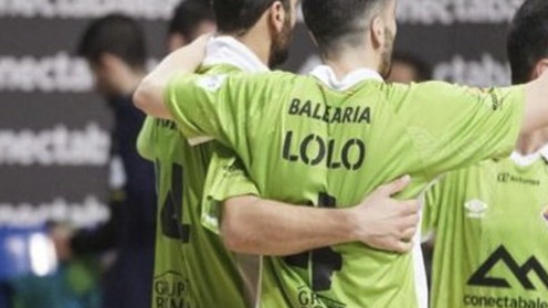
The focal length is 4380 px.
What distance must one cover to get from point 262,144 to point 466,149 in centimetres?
46

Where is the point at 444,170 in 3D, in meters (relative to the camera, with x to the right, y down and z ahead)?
(0.38, 0.04, 9.85)

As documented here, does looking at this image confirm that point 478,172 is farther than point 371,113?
Yes

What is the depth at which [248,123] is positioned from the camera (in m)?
9.83

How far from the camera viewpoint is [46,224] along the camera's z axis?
65.1 feet

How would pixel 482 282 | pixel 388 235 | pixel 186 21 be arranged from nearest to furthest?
1. pixel 388 235
2. pixel 482 282
3. pixel 186 21

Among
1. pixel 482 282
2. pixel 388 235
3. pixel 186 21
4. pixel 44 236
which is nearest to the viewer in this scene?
pixel 388 235

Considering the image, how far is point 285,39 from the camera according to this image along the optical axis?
1050cm

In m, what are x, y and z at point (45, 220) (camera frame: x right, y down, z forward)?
(-1.07, 0.31, 20.57)

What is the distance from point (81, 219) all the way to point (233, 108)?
10.9 metres

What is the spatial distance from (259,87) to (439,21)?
1149cm

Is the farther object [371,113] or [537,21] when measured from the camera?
[537,21]

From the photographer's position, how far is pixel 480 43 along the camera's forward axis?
2138cm

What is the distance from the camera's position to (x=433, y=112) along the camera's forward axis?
32.2 feet

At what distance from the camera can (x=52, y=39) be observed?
20.7 metres

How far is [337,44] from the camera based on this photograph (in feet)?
32.6

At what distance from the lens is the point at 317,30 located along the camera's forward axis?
32.8 feet

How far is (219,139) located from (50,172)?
10.8 meters

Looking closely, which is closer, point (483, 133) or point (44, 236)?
point (483, 133)

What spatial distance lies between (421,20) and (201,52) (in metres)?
10.8

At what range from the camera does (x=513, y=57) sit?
12.0 metres

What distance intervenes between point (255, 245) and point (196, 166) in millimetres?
834

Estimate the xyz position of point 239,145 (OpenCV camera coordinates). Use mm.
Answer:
(-78, -20, 9865)
